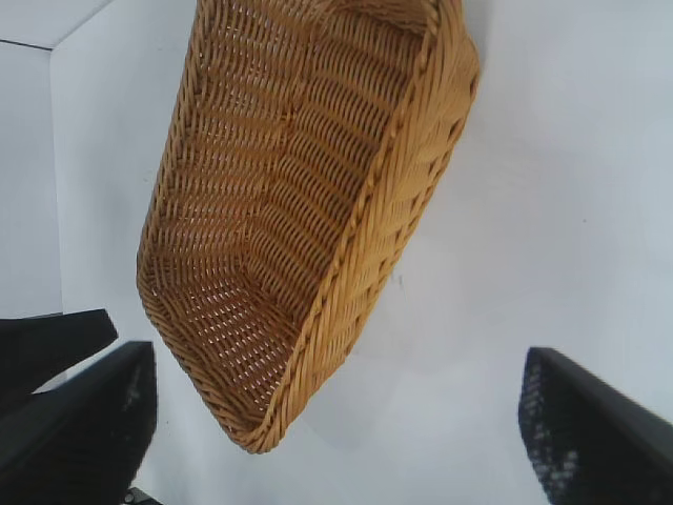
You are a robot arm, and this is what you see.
[request] What's the depth of the surface at x=139, y=332 in this frame in centimeters?
[reply] 55.2 cm
[request] Checking: how far is the surface at x=29, y=183 from my camera right now in centimeters?
[reply] 70.7 cm
[request] Range to the surface at x=524, y=226 in centimeters?
[reply] 26.7 cm
[request] For this image, determine the depth of the surface at x=359, y=480. Measure in centimeters.
[reply] 35.2 cm
[request] Estimate the distance from the camera to the surface at x=257, y=48. Measure in centimeters.
[reply] 34.6 cm
[request] What is the depth value of the surface at x=398, y=389 in centimeters?
[reply] 32.6 cm
[request] Estimate the camera's range to the surface at x=248, y=422. Measure in centimeters.
[reply] 30.6 cm
